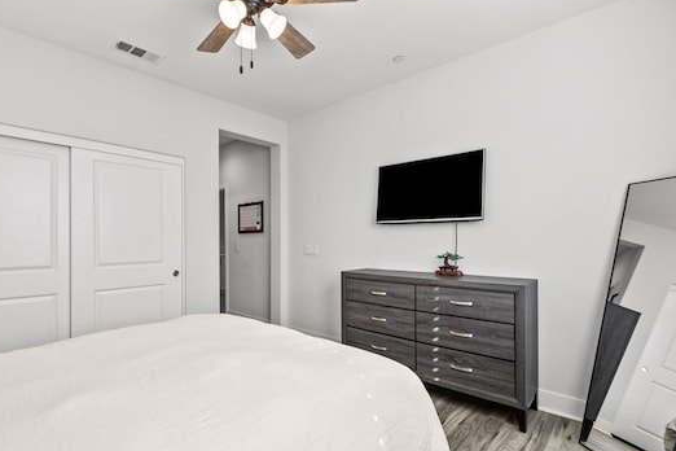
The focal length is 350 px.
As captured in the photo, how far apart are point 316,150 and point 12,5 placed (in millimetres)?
2703

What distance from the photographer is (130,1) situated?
219 cm

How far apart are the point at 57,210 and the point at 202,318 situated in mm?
1619

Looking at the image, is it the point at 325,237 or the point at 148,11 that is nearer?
the point at 148,11

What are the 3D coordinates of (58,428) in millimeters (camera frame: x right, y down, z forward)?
(-718, 521, 816)

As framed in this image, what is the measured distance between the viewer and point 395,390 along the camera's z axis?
4.19ft

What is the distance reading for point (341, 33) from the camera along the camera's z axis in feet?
8.53

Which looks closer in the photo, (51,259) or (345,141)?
(51,259)

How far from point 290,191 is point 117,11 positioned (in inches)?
96.3

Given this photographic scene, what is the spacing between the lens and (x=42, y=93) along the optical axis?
99.7 inches

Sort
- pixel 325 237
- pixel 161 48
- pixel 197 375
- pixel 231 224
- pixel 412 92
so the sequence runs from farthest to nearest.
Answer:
1. pixel 231 224
2. pixel 325 237
3. pixel 412 92
4. pixel 161 48
5. pixel 197 375

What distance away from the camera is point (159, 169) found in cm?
317

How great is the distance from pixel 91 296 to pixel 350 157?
107 inches

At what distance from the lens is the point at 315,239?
13.2ft

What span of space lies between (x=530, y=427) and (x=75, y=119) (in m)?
4.02

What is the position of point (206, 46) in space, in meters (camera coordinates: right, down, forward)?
(-0.86, -1.15, 2.24)

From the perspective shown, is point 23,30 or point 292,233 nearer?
point 23,30

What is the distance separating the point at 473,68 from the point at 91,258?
3486 millimetres

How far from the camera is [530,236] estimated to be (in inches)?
104

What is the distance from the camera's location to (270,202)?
4.53m

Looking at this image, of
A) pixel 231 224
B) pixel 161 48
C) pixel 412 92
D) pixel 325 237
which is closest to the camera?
pixel 161 48

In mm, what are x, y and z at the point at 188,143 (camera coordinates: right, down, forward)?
(-1501, -812, 3398)

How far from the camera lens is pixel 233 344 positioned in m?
1.54
